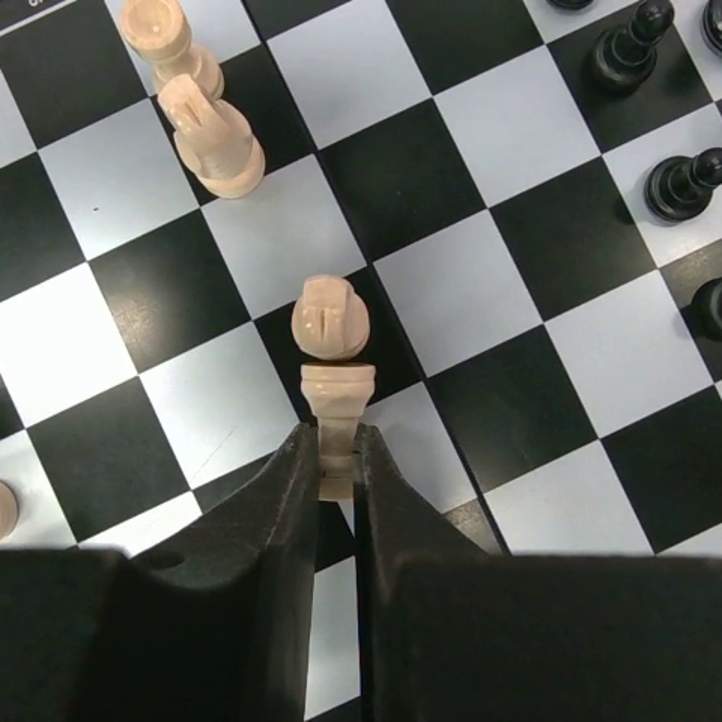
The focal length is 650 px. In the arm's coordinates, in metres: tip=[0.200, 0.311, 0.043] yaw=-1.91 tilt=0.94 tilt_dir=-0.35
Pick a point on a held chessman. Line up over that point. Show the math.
Held chessman: at (331, 324)
Going straight down, the gripper lands at: (338, 442)
Offset right in the picture ≈ 0.000 m
Offset up in the picture ≈ 0.024 m
Picture right, in the arm's axes = (cos(yaw), sin(yaw)) = (cos(-1.91), sin(-1.91)) = (-0.333, -0.943)
Picture up, in the arm's axes = (-sin(yaw), cos(yaw)) = (0.943, -0.333)
Move = offset right * picture right + offset up * picture up = 0.000 * (-0.333, -0.943) + 0.024 * (0.943, -0.333) = (0.023, -0.008) m
Target = tip + move = (0.200, 0.311) + (0.023, -0.008) = (0.223, 0.303) m
Length of the move = sqrt(0.023^2 + (-0.008)^2) = 0.024 m
Lined up before moving (within 0.02 m)? 0.024 >= 0.02, so no
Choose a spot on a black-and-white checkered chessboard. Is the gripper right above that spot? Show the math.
Black-and-white checkered chessboard: at (620, 346)
Going straight down, the gripper lands at: (338, 442)
Offset right in the picture ≈ 0.070 m
Offset up in the picture ≈ 0.022 m
Picture right, in the arm's axes = (cos(yaw), sin(yaw)) = (cos(-1.91), sin(-1.91)) = (-0.333, -0.943)
Picture up, in the arm's axes = (-sin(yaw), cos(yaw)) = (0.943, -0.333)
Move = offset right * picture right + offset up * picture up = 0.070 * (-0.333, -0.943) + 0.022 * (0.943, -0.333) = (-0.003, -0.073) m
Target = tip + move = (0.200, 0.311) + (-0.003, -0.073) = (0.197, 0.238) m
Length of the move = sqrt((-0.003)^2 + (-0.073)^2) = 0.073 m
Lined up (within 0.02 m)? 0.073 >= 0.02, so no
